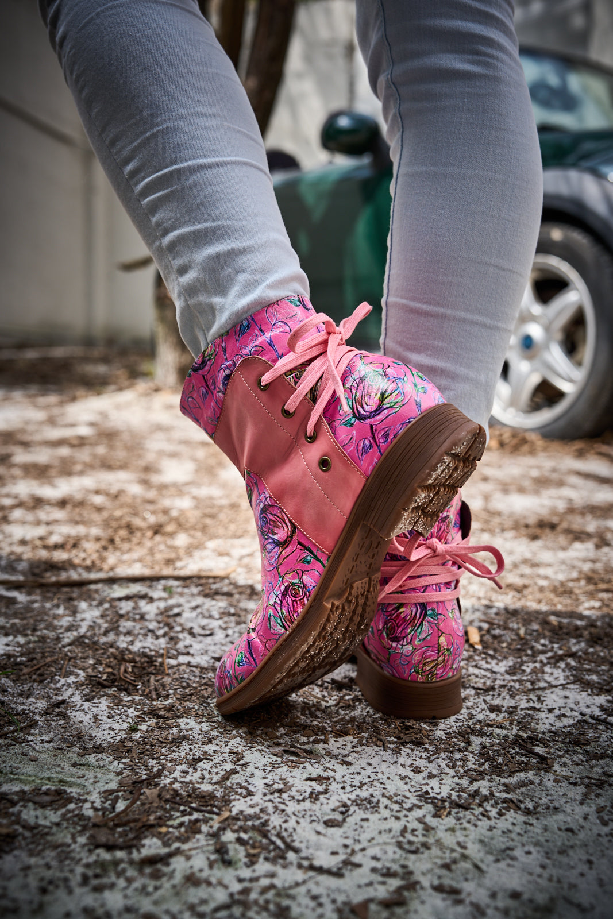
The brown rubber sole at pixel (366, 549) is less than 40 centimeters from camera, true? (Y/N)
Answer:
N
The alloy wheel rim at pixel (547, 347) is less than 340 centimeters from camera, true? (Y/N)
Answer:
Y
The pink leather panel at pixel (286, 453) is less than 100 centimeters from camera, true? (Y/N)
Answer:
Y
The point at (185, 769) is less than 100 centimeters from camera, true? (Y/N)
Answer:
Y
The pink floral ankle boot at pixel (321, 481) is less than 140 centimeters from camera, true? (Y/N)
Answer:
Y
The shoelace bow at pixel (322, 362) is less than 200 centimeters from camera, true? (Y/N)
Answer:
Y
